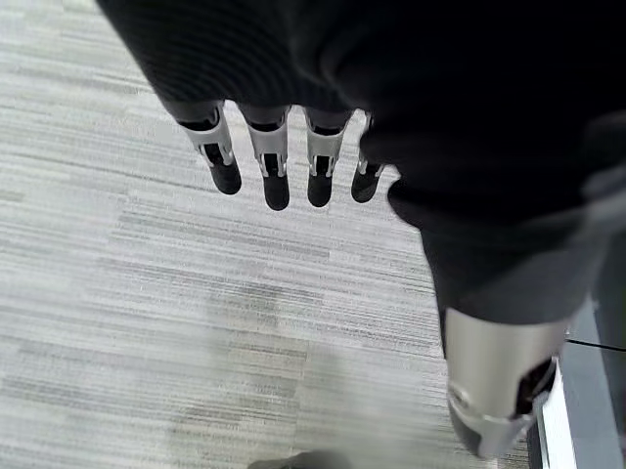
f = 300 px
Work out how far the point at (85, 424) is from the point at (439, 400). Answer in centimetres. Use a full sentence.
The distance of the point at (85, 424) from the point at (439, 400) is about 53.6 centimeters.
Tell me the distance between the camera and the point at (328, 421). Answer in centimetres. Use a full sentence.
In this image, the depth of the point at (328, 421) is roughly 47.9 centimeters.
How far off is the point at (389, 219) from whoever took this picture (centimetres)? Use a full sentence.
Relative to the camera, the point at (389, 219) sits at a depth of 61.0 centimeters.
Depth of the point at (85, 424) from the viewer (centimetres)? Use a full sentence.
The camera sees the point at (85, 424) at a depth of 43.2 centimeters.
